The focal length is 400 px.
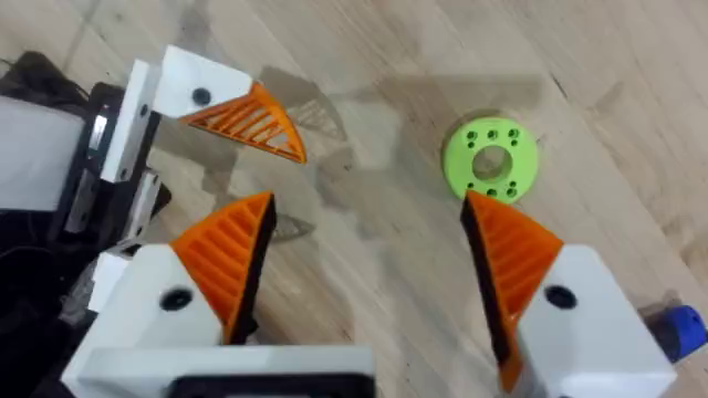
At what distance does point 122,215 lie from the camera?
254 mm

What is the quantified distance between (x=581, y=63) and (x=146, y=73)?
0.36 metres

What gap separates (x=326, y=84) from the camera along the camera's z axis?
402mm

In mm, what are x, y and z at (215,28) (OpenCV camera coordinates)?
(-142, -163, 399)

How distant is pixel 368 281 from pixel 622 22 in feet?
1.15

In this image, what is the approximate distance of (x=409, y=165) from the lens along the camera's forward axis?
415 mm

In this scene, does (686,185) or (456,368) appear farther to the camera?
(456,368)

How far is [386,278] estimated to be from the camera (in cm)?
44.7

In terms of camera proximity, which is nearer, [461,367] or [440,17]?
[440,17]

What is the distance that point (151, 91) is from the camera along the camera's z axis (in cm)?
23.5

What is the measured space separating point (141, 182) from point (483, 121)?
0.950ft

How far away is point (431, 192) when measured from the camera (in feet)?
1.38

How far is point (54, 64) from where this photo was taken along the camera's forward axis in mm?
422

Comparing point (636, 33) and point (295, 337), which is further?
point (295, 337)

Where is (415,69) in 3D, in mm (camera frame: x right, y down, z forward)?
(55, -120, 391)

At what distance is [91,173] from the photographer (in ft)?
0.78

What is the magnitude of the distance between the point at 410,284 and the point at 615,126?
25.8 cm
